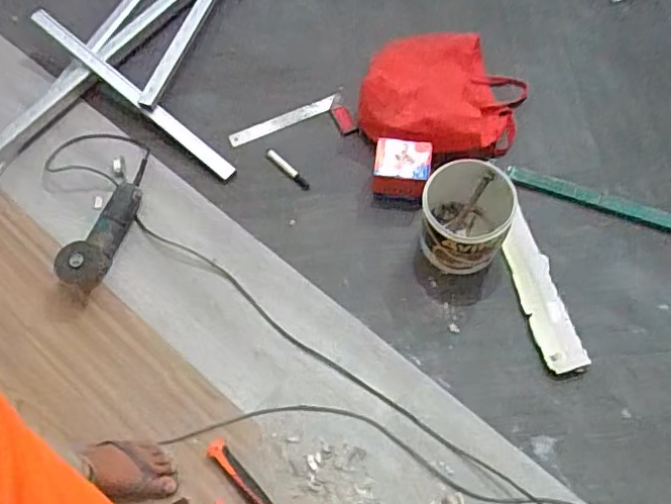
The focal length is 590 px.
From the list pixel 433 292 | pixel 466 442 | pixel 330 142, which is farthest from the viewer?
pixel 330 142

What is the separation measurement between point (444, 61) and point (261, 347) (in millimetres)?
792

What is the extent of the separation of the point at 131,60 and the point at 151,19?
17.6 centimetres

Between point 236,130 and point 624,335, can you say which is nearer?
point 624,335

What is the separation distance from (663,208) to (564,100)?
34.6 centimetres

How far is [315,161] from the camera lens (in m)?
1.387

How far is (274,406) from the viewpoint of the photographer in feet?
3.904

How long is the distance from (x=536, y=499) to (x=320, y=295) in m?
0.583

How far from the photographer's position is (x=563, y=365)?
1177mm

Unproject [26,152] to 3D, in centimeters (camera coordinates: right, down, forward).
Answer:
(-73.4, -23.7, 142.0)

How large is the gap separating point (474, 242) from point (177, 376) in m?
0.666

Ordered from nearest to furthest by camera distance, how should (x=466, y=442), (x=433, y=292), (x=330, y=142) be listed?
(x=466, y=442), (x=433, y=292), (x=330, y=142)

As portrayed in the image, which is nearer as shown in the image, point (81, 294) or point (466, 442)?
point (466, 442)

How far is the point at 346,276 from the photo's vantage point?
4.278ft

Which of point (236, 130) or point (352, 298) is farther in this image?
point (236, 130)

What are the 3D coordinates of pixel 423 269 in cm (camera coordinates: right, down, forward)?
(19.0, 3.7, 128.0)

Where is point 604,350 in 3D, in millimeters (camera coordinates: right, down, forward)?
(549, 201, 1197)

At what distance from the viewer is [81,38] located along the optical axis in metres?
1.488

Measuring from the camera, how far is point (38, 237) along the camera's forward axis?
1356mm

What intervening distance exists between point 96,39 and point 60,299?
0.684 meters

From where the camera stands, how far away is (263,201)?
139.4cm

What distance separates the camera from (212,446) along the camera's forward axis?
1.129 metres

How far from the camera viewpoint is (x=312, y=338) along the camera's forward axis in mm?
1252
